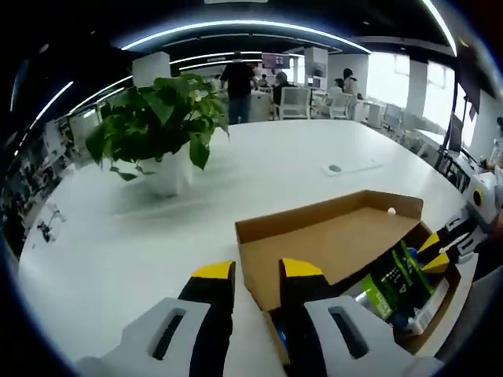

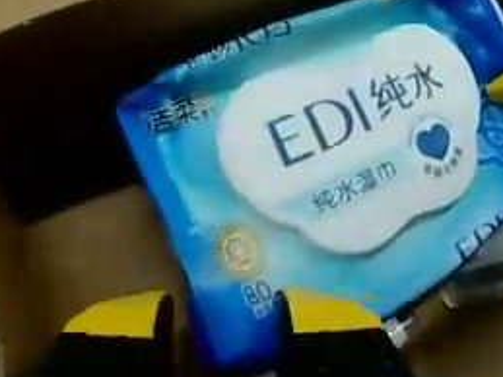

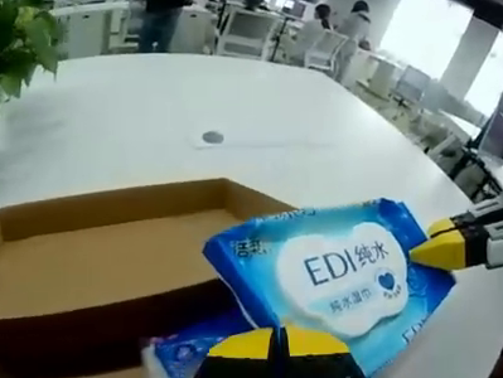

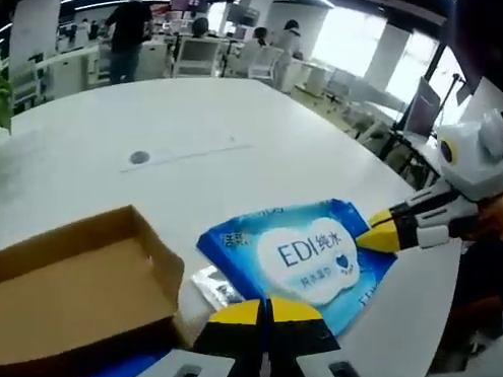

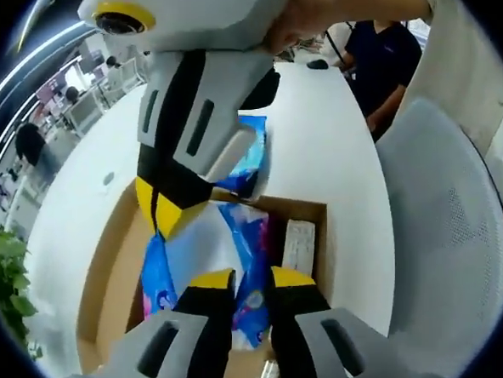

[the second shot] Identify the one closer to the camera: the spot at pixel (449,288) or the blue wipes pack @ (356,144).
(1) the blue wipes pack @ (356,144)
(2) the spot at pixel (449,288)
1
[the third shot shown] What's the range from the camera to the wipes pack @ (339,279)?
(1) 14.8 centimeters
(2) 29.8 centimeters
1
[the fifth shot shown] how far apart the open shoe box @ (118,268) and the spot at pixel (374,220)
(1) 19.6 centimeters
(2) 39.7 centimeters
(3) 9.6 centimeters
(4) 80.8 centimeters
2
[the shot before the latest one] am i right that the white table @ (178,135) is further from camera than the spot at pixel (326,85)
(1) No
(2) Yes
1
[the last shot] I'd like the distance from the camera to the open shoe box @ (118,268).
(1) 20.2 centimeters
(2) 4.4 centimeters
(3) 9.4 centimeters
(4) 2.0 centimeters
1
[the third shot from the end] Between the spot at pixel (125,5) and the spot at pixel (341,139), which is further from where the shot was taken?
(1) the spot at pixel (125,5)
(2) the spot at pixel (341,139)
1
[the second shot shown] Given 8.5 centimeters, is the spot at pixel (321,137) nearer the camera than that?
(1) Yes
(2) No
2
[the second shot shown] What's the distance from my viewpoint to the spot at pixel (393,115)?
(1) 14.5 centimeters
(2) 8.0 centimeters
1
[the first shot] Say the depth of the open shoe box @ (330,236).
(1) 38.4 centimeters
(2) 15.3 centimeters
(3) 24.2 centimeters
3
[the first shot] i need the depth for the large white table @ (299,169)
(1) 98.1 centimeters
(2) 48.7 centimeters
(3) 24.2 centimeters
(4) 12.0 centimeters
2
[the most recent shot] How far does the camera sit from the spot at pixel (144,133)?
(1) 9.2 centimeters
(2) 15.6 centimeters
1
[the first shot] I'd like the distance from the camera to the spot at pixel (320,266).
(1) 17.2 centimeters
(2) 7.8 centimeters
1
